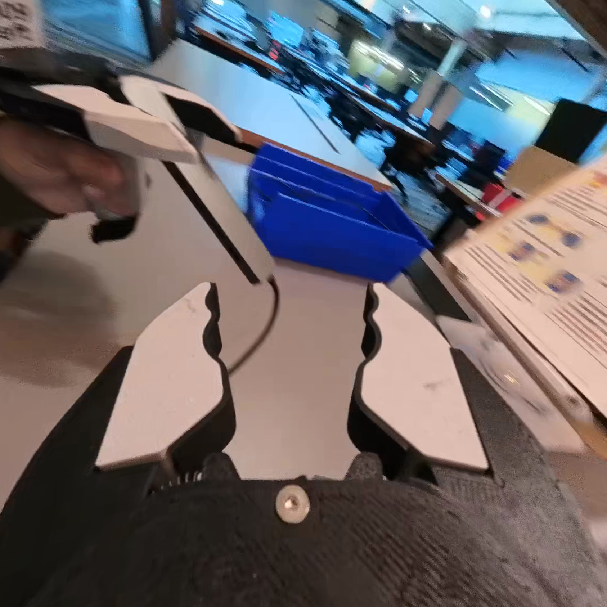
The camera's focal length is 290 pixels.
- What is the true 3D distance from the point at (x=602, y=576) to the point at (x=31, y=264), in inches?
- around 25.1 in
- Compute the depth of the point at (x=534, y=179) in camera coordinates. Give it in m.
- around 1.707 m
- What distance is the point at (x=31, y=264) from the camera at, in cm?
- around 27.1 cm
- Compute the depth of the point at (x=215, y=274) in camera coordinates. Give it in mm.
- around 374 mm
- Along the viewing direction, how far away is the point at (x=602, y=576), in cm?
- around 29.9 cm
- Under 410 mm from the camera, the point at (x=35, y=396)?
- yes
